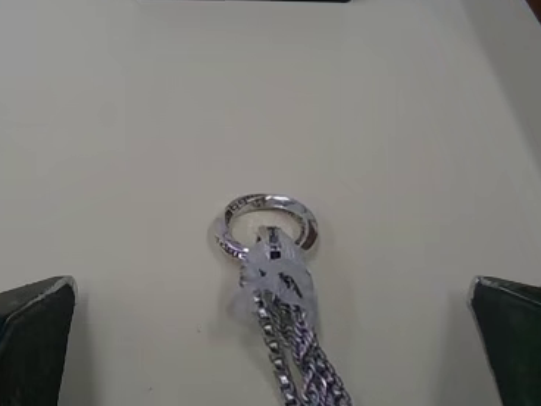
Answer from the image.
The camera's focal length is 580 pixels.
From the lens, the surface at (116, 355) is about 3.9in away.
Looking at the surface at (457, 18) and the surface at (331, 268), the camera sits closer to the surface at (331, 268).
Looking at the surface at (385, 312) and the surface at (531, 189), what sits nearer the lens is the surface at (385, 312).
